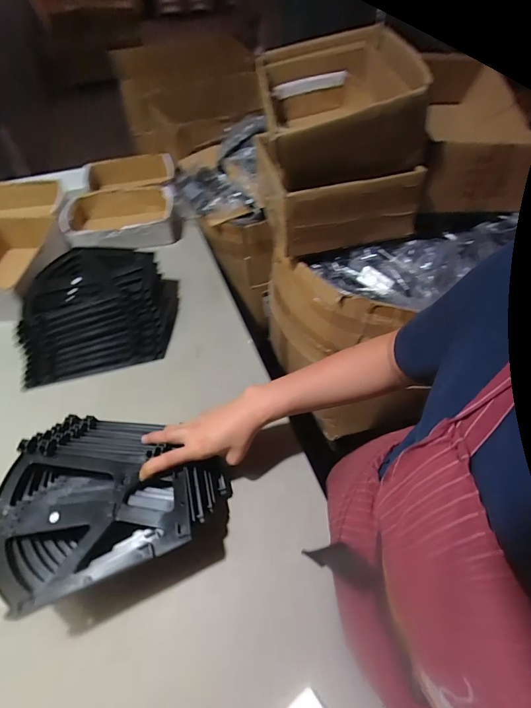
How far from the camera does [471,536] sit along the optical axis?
0.24 metres

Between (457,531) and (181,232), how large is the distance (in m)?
0.86

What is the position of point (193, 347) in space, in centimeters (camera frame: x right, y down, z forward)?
(-14.7, -1.3, 75.9)

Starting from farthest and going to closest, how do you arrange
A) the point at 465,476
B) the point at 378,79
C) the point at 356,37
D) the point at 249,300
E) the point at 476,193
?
the point at 249,300 > the point at 356,37 > the point at 476,193 > the point at 378,79 > the point at 465,476

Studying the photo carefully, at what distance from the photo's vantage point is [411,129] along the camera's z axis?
0.58m

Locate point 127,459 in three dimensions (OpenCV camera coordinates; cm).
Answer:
(-19.5, 14.8, 52.1)

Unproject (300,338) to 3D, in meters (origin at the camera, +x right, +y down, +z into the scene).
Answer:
(0.074, -0.033, 0.778)

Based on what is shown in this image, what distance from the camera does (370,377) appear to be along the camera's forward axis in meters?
0.50

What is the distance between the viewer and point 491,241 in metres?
0.71

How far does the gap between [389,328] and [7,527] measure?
0.64 metres

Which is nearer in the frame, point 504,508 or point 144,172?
point 504,508

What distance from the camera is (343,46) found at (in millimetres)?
773

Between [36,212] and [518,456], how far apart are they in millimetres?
1216

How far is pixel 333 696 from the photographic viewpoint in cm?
49.3

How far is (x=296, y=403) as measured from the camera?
0.50 meters

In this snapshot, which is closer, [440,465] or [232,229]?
[440,465]

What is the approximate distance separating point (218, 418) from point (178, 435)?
0.225ft

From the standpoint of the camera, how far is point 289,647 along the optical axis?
1.748 ft

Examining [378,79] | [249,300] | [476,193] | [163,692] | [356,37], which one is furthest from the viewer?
[249,300]

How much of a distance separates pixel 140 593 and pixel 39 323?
19.04 inches

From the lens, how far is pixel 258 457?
58.1 cm

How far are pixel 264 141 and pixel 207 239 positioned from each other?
281 mm

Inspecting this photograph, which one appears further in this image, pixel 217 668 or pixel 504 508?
pixel 217 668
